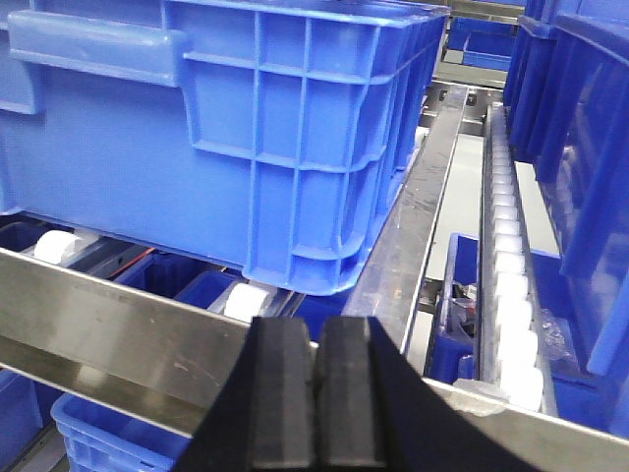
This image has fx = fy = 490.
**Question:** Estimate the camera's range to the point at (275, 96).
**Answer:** 258 mm

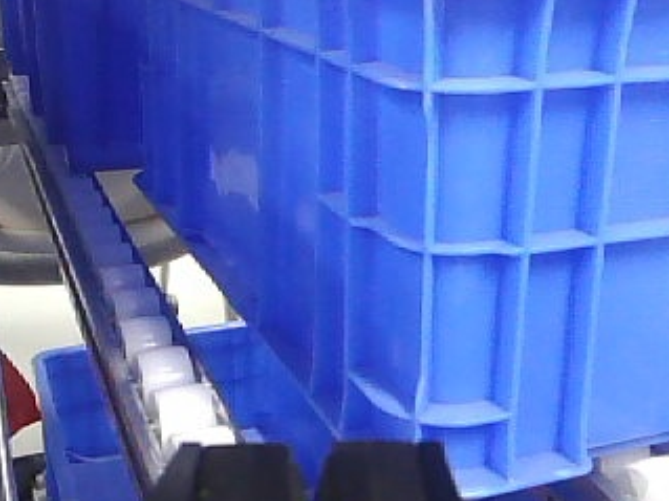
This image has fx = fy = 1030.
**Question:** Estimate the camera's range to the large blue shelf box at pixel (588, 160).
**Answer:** 307 mm

